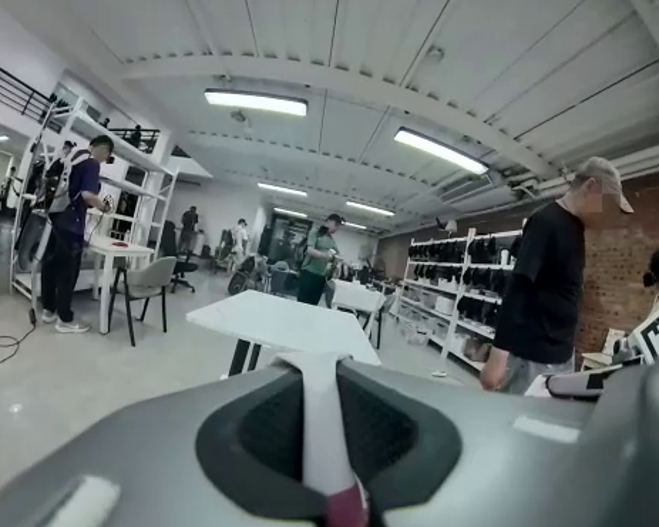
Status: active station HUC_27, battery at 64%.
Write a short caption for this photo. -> People working in a bright workshop
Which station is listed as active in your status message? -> The active station is HUC_27.
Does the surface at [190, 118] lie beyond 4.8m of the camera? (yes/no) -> No
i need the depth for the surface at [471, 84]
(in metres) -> About 1.45m
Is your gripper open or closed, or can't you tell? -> Can't tell for certain
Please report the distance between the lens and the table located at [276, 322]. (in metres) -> About 0.87m
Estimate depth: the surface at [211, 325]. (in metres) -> About 0.66m
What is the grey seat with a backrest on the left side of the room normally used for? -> It is a chair, which is normally used for sitting on.
